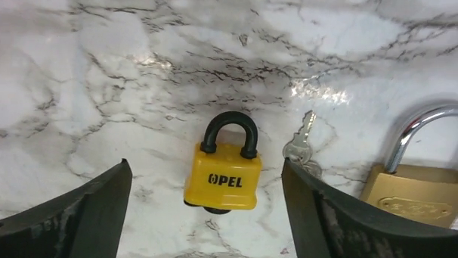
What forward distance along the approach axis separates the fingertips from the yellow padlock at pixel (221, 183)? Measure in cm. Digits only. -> 1.4
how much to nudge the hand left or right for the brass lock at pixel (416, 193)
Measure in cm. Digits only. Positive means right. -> 13.9
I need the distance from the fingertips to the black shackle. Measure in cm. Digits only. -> 4.5
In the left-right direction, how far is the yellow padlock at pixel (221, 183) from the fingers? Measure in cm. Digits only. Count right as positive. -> 0.8
